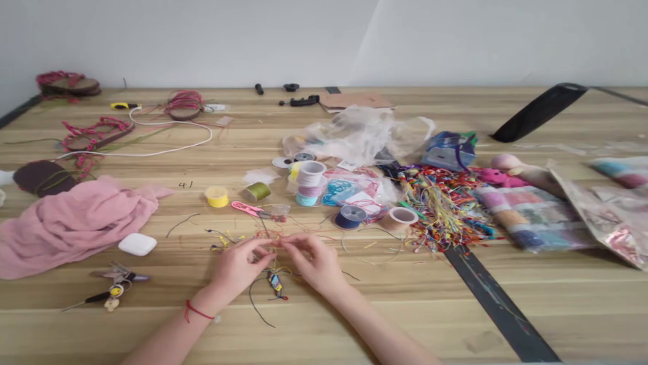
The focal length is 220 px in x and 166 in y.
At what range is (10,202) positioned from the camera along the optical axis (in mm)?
308

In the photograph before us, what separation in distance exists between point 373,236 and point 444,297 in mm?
155

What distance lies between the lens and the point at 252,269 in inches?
11.56

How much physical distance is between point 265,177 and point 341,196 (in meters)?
0.18

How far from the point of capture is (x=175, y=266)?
0.995 feet

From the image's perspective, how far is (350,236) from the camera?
44.8cm

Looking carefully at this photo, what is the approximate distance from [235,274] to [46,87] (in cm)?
115.4

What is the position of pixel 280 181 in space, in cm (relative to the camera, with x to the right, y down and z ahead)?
(-10.3, -0.4, 53.8)

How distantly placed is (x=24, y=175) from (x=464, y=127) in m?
1.22

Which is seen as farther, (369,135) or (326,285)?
(369,135)

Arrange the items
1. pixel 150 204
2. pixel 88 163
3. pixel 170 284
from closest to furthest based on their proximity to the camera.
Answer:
pixel 170 284 → pixel 150 204 → pixel 88 163

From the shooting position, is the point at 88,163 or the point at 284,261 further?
the point at 88,163

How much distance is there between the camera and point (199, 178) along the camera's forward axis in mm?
494

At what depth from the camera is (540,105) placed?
0.85m

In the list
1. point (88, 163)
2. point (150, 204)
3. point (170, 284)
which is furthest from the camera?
point (88, 163)

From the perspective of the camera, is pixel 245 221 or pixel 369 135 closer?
pixel 245 221

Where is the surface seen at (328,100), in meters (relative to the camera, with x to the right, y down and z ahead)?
(-0.001, -0.398, 0.977)

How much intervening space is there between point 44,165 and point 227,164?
432 millimetres

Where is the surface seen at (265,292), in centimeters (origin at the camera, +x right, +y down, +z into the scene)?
(-8.5, 22.5, 31.2)

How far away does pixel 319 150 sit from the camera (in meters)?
0.60

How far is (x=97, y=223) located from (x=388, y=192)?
1.974 ft

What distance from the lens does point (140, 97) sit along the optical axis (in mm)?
764

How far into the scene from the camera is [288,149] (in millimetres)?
614
